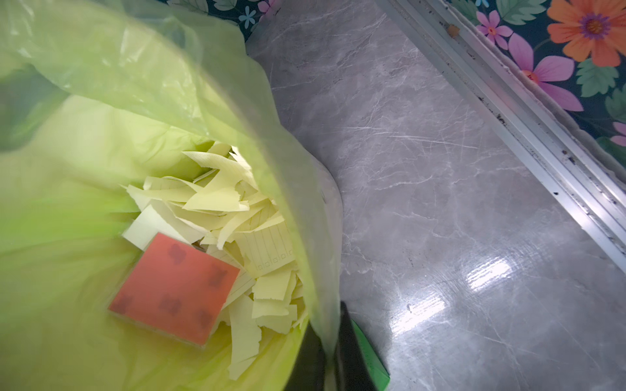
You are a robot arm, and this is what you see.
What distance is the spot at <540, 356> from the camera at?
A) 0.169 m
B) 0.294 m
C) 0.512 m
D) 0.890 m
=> B
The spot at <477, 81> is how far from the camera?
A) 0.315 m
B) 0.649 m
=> A
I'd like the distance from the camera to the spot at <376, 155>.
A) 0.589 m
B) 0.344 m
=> B
